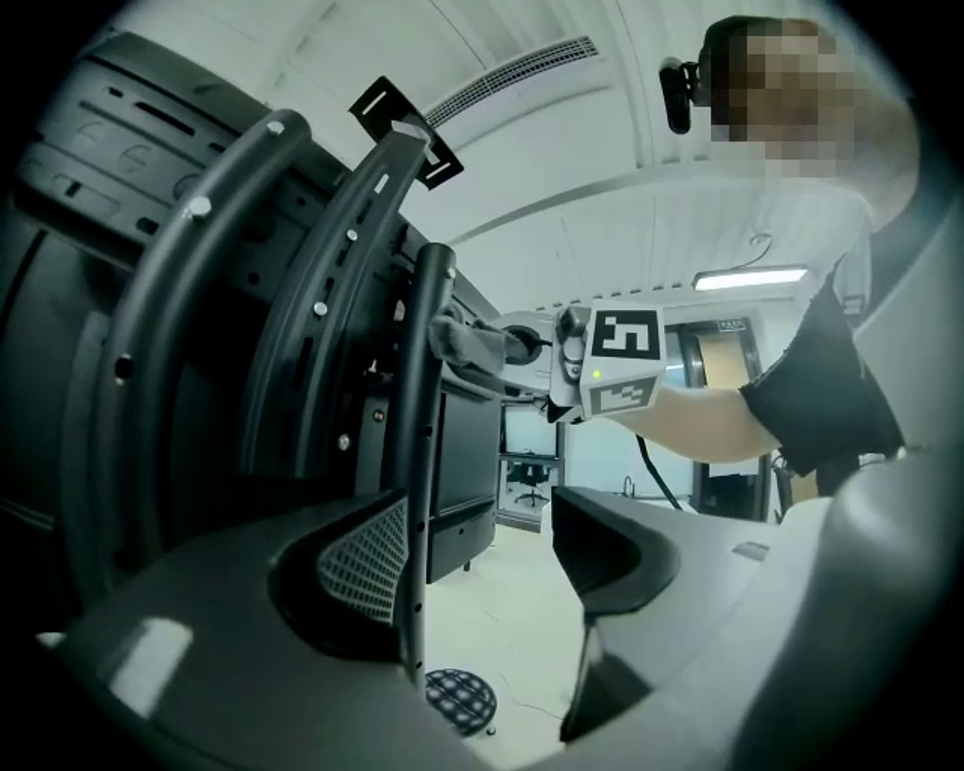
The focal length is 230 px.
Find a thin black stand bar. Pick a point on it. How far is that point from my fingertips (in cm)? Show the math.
Where the fingertips would meet: pixel (494, 485), depth: about 11.0 cm
Thin black stand bar: pixel (407, 461), depth: about 19.2 cm
Forward = object depth - fingertip depth = 19.2 - 11.0 = 8.2 cm
Right of the fingertips: about -7.2 cm
Down from the fingertips: about 1.9 cm
Total distance = sqrt(forward^2 + right^2 + down^2) = sqrt(8.2^2 + (-7.2)^2 + 1.9^2) = 11.1 cm
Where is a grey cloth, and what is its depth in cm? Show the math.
Position in the image: (484, 347)
Edges: (430, 324), (505, 361)
Size in pixels = sqrt((505 - 430)^2 + (361 - 324)^2) = 84 px
Physical size: about 7.2 cm
Depth = focal length * physical size / size in pixels = 230 * 7.2 / 84 = 19.7 cm
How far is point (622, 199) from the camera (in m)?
1.131
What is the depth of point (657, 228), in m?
1.454
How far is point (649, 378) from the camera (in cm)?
14.3
